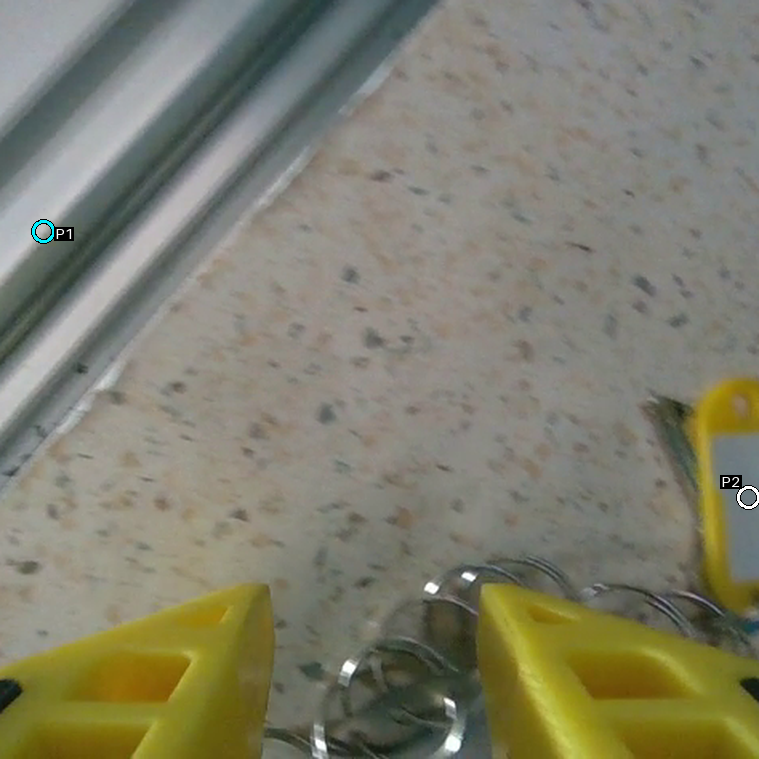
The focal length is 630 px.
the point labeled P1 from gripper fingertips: 88 mm
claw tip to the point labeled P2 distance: 88 mm
